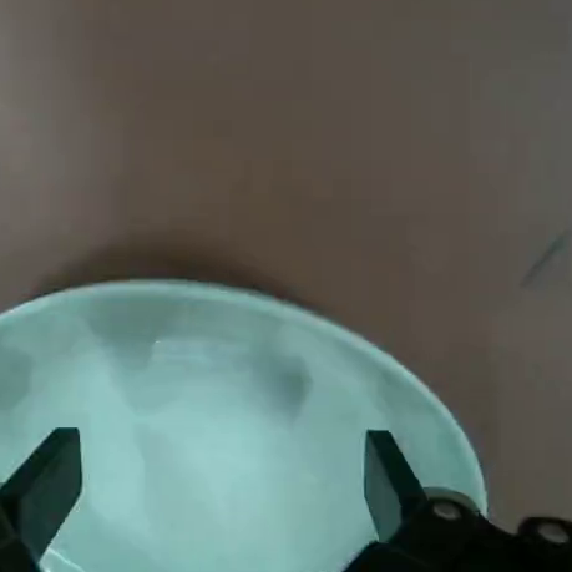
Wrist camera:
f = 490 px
[request] What's the approach-axis offset to the green plate at <213, 399> from the fingertips?
Options: 0.017 meters | 0.028 meters
[reply] 0.017 meters
[request] Give the two-axis move, ignoring depth, that centers the gripper on the green plate at <213, 399>. Measure in metres.
[reply] left 0.005 meters, up 0.006 meters
